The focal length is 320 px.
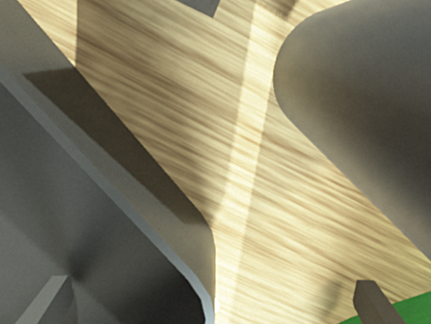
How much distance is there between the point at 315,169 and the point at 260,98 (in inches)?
1.21

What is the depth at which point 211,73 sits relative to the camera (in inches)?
3.77

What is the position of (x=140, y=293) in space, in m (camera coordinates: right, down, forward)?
(-0.029, 0.050, 0.121)

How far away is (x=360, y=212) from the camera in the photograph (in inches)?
4.40

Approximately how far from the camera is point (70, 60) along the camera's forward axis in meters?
0.095

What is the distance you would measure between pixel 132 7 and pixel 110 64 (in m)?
0.017

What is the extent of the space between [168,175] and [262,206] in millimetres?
35

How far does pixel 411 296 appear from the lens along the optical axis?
0.124 meters

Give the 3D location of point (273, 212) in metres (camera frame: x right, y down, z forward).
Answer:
(0.021, 0.018, 0.112)

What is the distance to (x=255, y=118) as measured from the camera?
0.330 ft

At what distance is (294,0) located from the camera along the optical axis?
89 millimetres

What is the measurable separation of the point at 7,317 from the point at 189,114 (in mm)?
109

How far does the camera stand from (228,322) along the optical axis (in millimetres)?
129

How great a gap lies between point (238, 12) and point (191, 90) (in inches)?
1.03

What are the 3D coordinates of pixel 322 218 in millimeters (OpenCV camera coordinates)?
(38, 20, 113)

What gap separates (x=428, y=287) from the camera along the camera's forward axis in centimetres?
12.3

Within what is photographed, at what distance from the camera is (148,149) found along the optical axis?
0.342 feet
